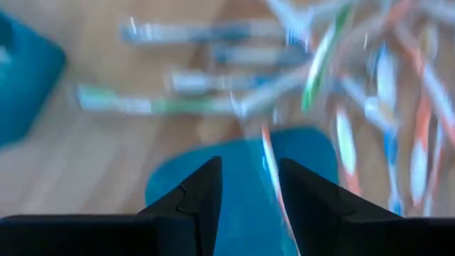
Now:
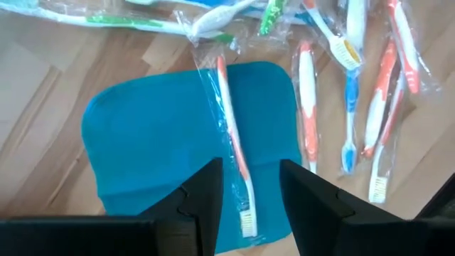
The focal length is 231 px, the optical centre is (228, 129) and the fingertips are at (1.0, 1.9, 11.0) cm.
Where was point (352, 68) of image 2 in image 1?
[389, 124]
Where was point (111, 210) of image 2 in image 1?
out of view
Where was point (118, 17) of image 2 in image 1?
[176, 104]
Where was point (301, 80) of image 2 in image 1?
[340, 140]
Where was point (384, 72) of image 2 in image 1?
[421, 124]
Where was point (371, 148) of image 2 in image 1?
[419, 199]
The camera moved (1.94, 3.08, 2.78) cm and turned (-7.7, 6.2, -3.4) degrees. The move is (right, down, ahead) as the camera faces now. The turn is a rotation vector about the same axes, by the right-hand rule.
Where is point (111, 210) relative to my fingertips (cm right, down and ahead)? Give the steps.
Match in image 1: out of view, so can't triangulate
Depth by eye ≈ 22.3 cm
Right of the camera = (x - centre x) · depth / focal length = (111 - 228) · 22.3 / 231 = -11.3 cm
Down from the camera = (y - centre y) · depth / focal length = (210 - 129) · 22.3 / 231 = 7.8 cm
From the fingertips = (right, down, depth) - fingertips = (-11.3, 7.8, 22.3) - (1.0, 1.9, 11.0) = (-12.3, 5.9, 11.3) cm
Between the fingers? no
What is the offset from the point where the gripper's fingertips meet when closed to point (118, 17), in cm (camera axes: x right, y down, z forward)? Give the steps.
Match in image 1: (176, 104)
Lens distortion: small
With the camera's turn undone = (176, 104) rotated by (7.7, -6.2, 3.4) degrees = (150, 67)
Disparity in y = 67 - 17 = 50 px
Pixels from centre = 67 - 129 = -62 px
Depth = (focal length · move down - pixels from centre · move ahead) / disparity = (231 · 3.08 - (-62) · 2.78) / 50 = (711.48 - (-172.36)) / 50 = 883.84 / 50 = 17.7 cm
Right of the camera ≈ -8.6 cm
Down from the camera ≈ -8.7 cm
From the fingertips = (right, down, depth) - fingertips = (-8.6, -8.7, 17.7) - (1.0, 1.9, 11.0) = (-9.6, -10.6, 6.7) cm
Between the fingers? no
